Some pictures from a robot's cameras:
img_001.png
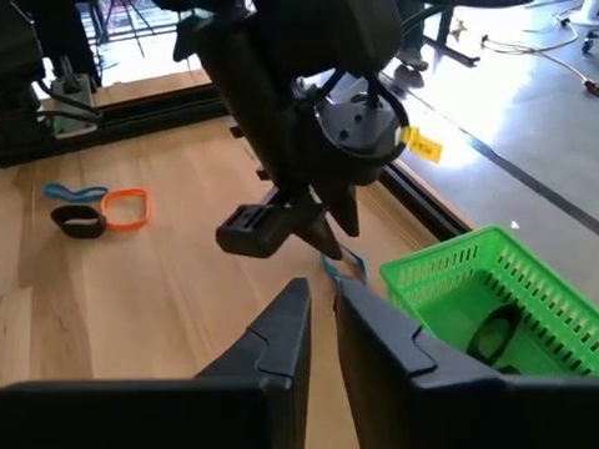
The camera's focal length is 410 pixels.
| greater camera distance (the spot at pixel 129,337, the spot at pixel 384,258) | The spot at pixel 384,258. |
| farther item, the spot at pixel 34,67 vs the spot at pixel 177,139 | The spot at pixel 177,139. |
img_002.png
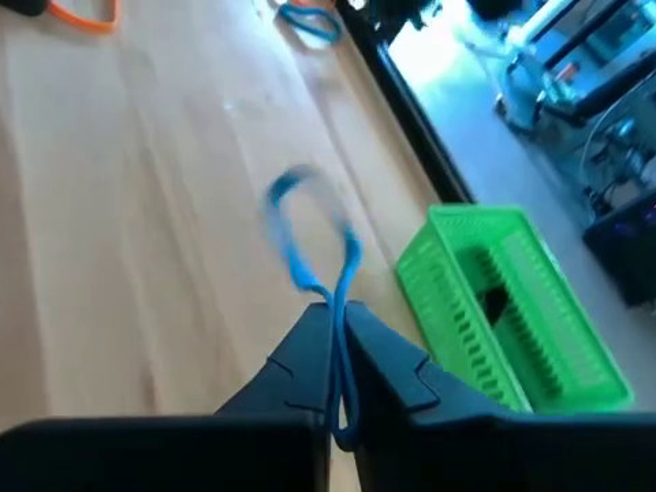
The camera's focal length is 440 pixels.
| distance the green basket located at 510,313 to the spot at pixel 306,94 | 24 centimetres. |
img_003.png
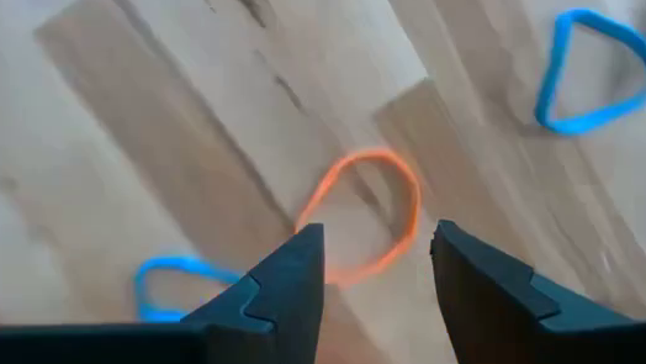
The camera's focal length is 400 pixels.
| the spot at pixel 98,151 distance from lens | 17 centimetres. |
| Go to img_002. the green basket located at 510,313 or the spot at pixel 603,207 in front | The green basket located at 510,313. |
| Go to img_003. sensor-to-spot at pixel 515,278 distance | 7 centimetres. |
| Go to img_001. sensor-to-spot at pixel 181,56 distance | 28 centimetres. |
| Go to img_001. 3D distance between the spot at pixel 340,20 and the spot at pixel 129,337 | 27 centimetres. |
